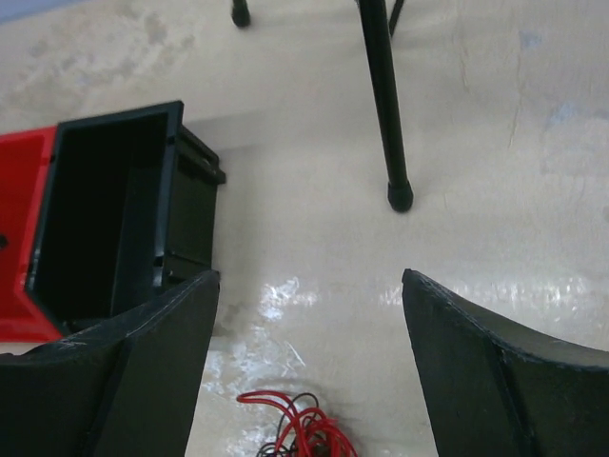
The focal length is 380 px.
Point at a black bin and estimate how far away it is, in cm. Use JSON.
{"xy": [126, 230], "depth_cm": 35.4}
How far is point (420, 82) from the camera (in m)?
0.313
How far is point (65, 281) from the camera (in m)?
0.299
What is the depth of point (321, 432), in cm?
26.0
